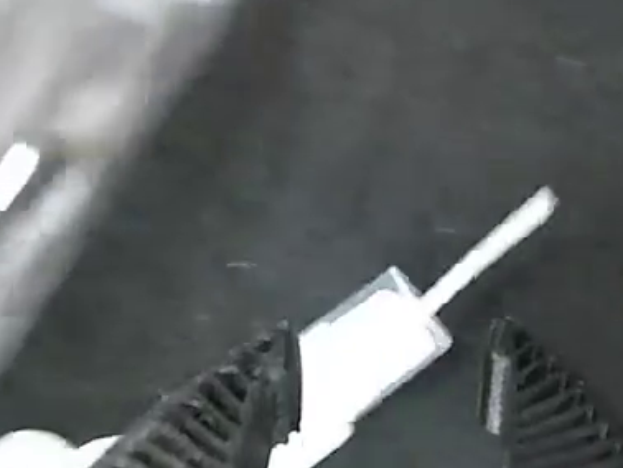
Tell me how far into the scene point <496, 111> sits, measured from the camera. (Unit: inches) Answer in a sentence.
=> Its depth is about 4.9 inches.
Estimate the camera's range to point <440, 206>. (Unit: inches) Tell me briefly.
=> Roughly 5.1 inches.
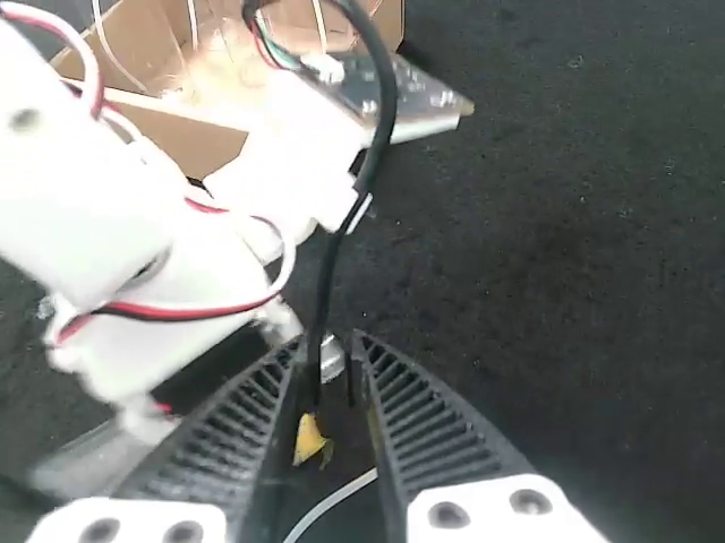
Tell me how far into the scene point <263, 444> sits, measured from the camera. (Unit: inches) Answer in a sentence.
=> Its depth is about 3.6 inches.
Estimate the camera's range to point <522, 481>. (Unit: inches) Tell me briefly.
=> Roughly 3.2 inches.
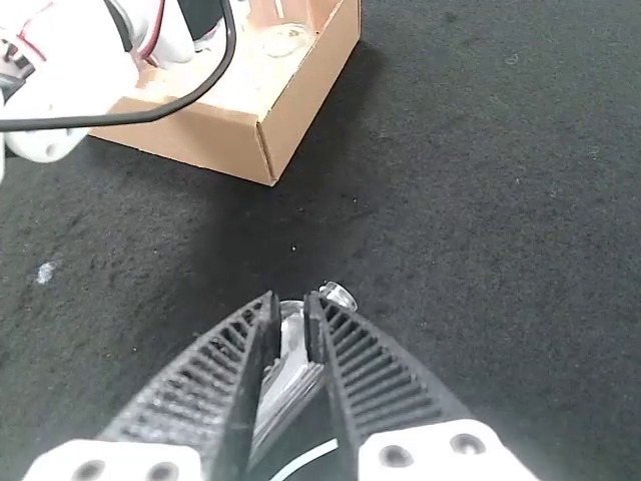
Tell me how far into the scene point <423, 233> sits, measured from the camera. (Unit: inches) Answer in a sentence.
=> Its depth is about 9.2 inches.
Estimate the camera's range to point <385, 188>. (Unit: inches) Tell me briefly.
=> Roughly 9.8 inches.
